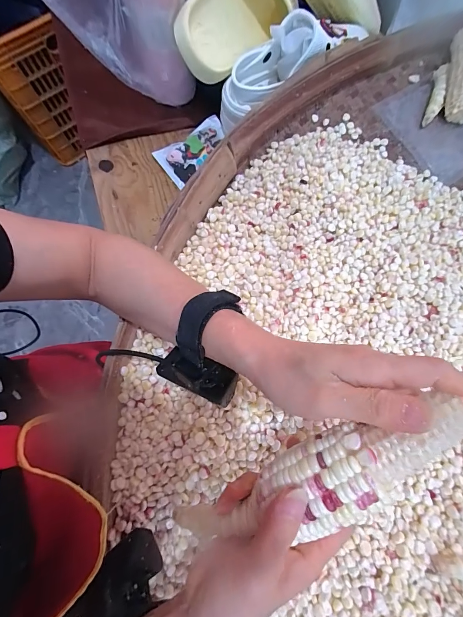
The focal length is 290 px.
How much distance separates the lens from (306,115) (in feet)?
1.400

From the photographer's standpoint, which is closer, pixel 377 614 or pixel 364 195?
pixel 377 614

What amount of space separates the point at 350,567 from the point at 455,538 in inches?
4.10

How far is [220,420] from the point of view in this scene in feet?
0.962

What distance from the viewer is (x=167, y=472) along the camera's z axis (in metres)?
0.293

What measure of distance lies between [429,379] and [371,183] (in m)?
0.323

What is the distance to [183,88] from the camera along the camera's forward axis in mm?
451

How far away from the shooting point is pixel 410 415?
13.7 cm

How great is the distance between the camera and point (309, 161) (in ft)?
1.278

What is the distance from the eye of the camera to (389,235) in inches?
14.40

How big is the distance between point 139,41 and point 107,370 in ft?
1.313

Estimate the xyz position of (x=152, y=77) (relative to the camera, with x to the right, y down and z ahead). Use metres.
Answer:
(-0.106, -0.317, 0.429)

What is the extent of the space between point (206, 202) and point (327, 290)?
0.602ft

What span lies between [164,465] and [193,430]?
0.045 m

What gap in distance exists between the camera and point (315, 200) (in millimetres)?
380

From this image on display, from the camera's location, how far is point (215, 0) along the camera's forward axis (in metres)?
0.404

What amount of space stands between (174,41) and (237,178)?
0.565 ft

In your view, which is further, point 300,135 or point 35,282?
point 300,135

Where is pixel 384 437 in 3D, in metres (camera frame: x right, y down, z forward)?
(0.086, 0.073, 0.154)

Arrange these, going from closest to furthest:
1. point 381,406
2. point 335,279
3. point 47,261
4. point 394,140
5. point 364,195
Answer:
point 381,406
point 47,261
point 335,279
point 364,195
point 394,140

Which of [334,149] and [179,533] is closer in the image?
[179,533]

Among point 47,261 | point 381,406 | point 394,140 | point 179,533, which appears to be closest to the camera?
point 381,406

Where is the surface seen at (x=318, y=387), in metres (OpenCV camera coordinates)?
(0.049, 0.045, 0.157)
